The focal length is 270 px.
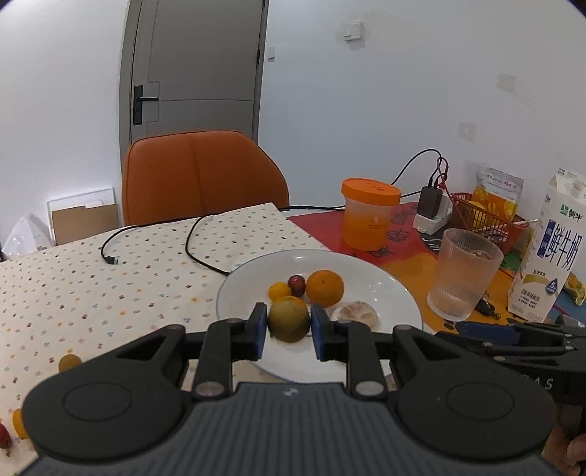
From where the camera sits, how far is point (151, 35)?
1.057 metres

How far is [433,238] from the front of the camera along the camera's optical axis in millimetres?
539

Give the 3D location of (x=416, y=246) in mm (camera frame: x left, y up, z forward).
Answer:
(-244, -4, 494)

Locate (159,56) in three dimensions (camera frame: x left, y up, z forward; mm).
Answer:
(755, 1072, 1151)

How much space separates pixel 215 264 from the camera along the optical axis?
372 millimetres

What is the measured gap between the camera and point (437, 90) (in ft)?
2.130

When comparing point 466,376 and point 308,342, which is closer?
point 466,376

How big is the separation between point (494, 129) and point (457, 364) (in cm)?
76.8

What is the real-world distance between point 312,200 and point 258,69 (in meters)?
0.980

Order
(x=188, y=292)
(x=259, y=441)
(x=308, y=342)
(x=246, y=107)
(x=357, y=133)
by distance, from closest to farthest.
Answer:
1. (x=259, y=441)
2. (x=308, y=342)
3. (x=188, y=292)
4. (x=357, y=133)
5. (x=246, y=107)

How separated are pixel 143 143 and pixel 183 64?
44.72 inches

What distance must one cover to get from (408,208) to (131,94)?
1.507 meters

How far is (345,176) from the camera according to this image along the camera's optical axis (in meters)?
1.113

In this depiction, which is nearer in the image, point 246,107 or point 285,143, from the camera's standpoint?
point 285,143

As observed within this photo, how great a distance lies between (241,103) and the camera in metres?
1.555

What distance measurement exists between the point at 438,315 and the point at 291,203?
1.240 metres

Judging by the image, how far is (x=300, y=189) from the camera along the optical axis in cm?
141.9

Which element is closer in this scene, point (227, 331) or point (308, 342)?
point (227, 331)

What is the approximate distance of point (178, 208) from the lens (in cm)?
59.2

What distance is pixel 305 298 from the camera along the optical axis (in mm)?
311

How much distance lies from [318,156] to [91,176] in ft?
4.282

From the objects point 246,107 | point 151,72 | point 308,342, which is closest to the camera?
point 308,342

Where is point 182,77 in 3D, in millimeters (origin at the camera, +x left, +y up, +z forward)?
(635, 980, 1288)
